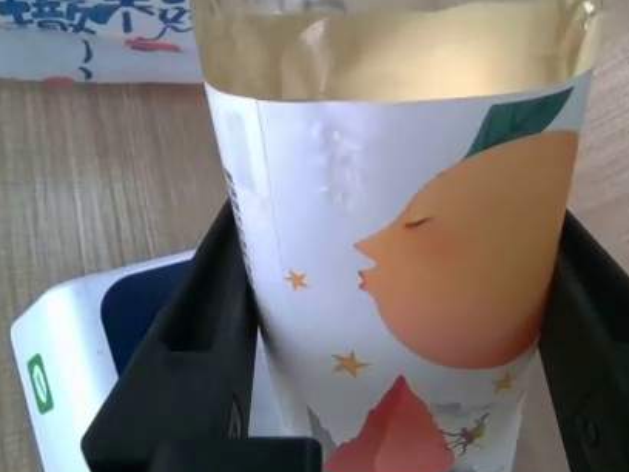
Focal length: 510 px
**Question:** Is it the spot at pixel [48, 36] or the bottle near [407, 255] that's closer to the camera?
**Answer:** Closer: the bottle near [407, 255]

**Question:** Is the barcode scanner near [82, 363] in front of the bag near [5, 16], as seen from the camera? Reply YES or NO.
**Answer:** YES

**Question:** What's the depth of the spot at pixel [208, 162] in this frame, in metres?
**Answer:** 0.265 m or so.

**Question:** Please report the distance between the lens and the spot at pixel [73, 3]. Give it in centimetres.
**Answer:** Maybe 19.4 cm.

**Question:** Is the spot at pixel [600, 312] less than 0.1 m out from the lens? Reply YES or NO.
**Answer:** YES

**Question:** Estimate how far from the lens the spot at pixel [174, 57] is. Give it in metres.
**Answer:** Somewhere near 0.245 m.

